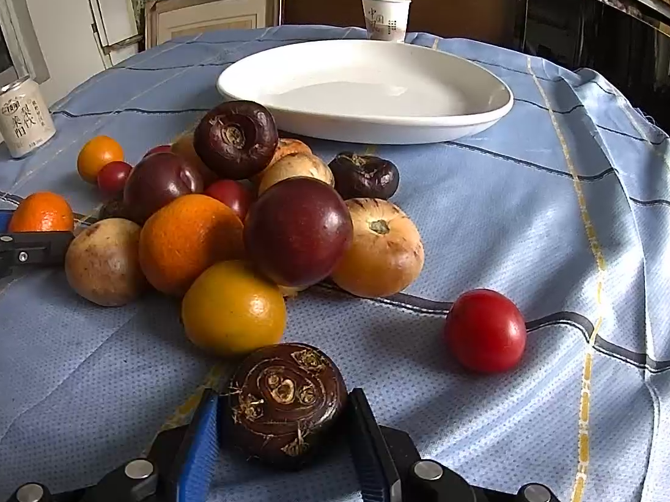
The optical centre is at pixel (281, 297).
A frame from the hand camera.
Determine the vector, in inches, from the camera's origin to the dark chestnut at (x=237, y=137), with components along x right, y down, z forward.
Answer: [-1.0, -3.3, 6.8]
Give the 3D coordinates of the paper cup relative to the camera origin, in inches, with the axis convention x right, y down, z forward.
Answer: [5.5, -15.9, 15.6]
